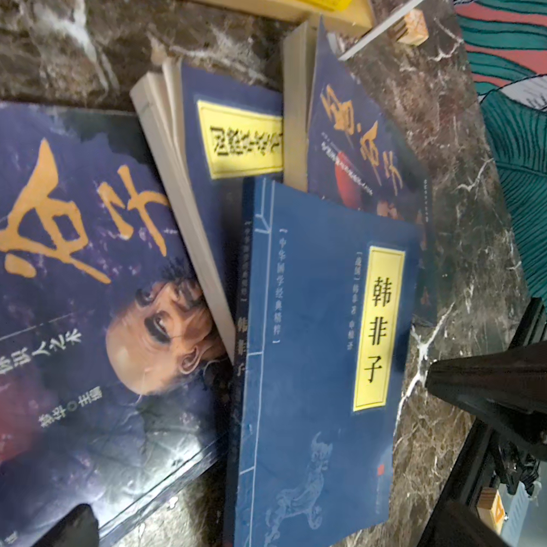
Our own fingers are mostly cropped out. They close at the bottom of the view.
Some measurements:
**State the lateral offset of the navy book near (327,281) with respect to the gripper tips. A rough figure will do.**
4 centimeters to the right

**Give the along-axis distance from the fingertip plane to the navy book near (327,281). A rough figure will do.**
roughly 12 centimeters

